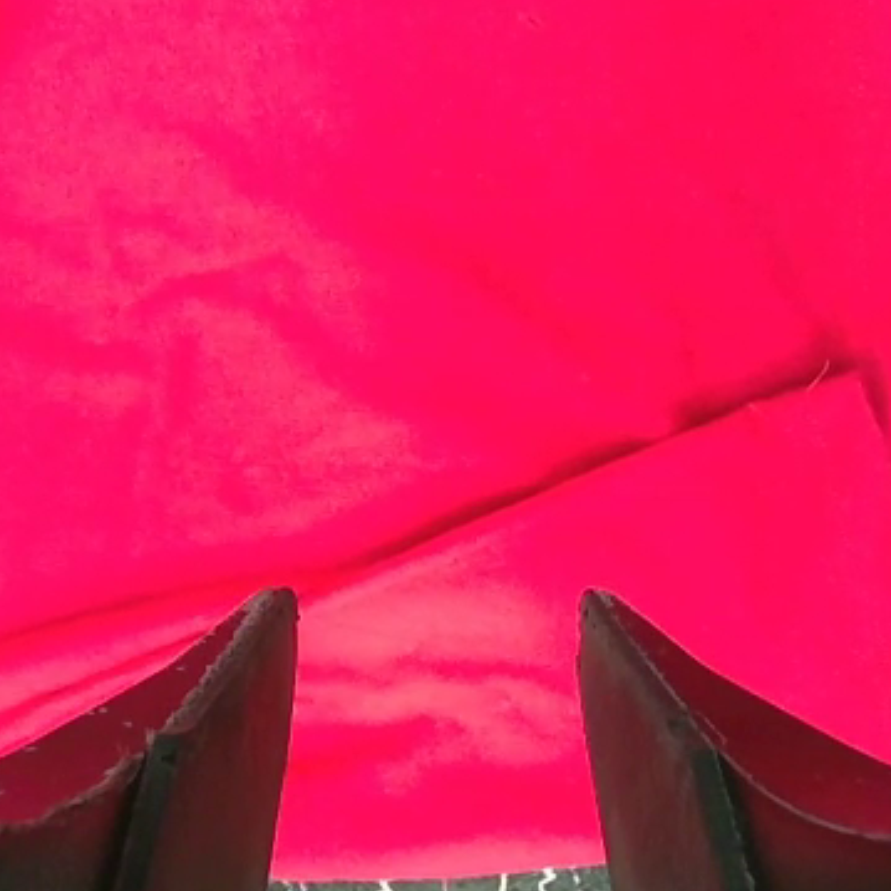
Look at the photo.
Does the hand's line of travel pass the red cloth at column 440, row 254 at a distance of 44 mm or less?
Yep
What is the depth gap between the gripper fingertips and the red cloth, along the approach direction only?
135 mm
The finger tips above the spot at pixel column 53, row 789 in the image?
Yep
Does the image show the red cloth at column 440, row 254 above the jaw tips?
Yep
